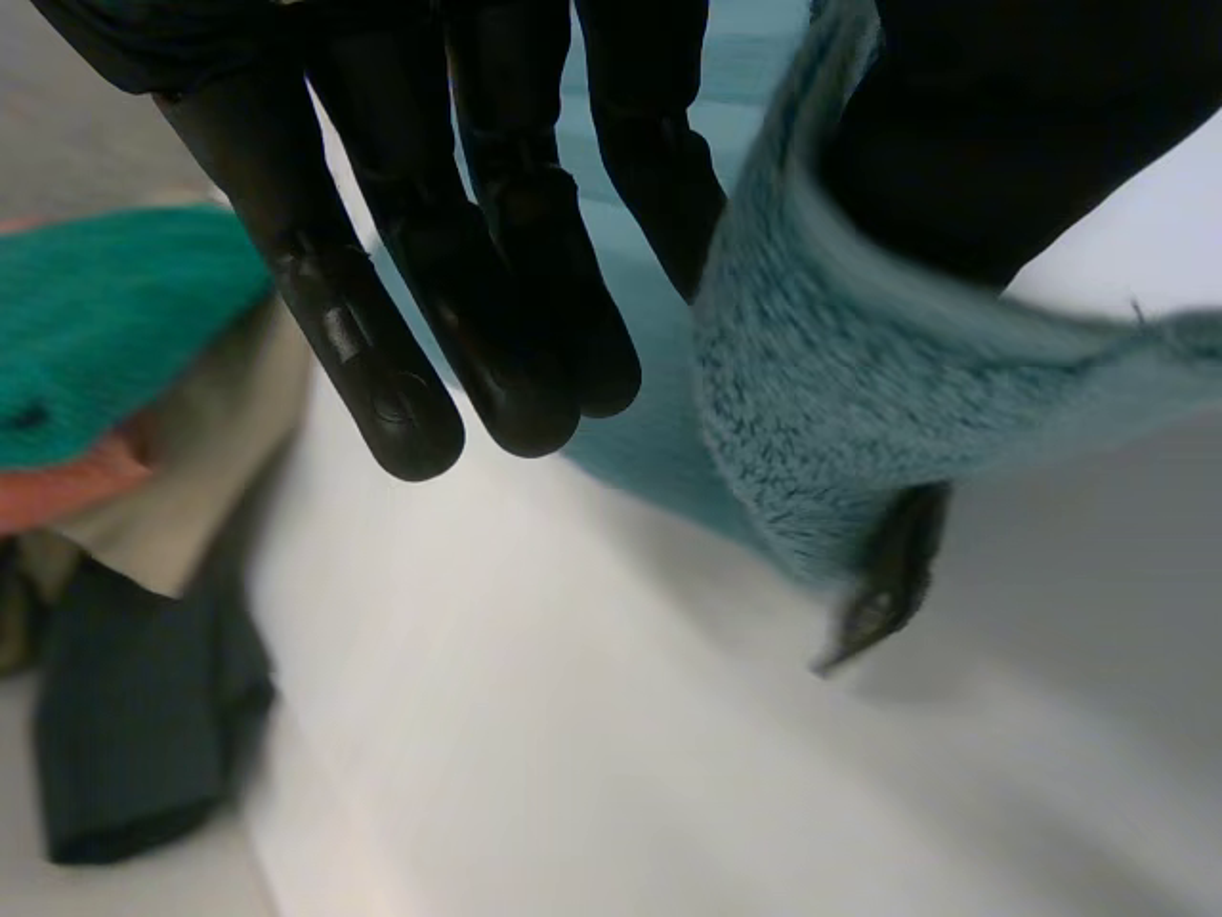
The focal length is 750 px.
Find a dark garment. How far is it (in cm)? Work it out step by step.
Position in the image: (155, 702)
Edge pixels: (152, 592), (155, 844)
Size in the image = sqrt((155 - 152)**2 + (844 - 592)**2) = 252 px
Physical size ~ 11.3 cm
Depth = focal length * physical size / size in the image = 750 * 11.3 / 252 = 33.6 cm
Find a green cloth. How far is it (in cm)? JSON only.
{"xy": [117, 297], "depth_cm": 31.7}
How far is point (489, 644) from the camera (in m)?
0.263
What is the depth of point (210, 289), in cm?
35.4
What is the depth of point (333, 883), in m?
0.300
